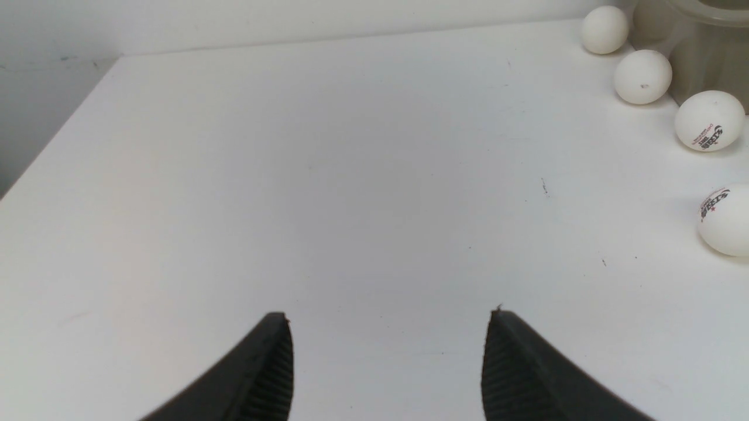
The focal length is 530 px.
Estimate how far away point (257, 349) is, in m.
0.096
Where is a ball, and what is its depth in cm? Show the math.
Location: (708, 121)
Edge pixels: (709, 90), (709, 151)
Apparent size = 151 - 90 = 61 px
Actual size ≈ 4.0 cm
Distance = focal length * actual size / apparent size = 530 * 4.0 / 61 = 34.8 cm
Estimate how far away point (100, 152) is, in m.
0.448
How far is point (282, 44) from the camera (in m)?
0.570
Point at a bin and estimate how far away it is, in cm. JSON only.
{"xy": [702, 52], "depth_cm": 35.1}
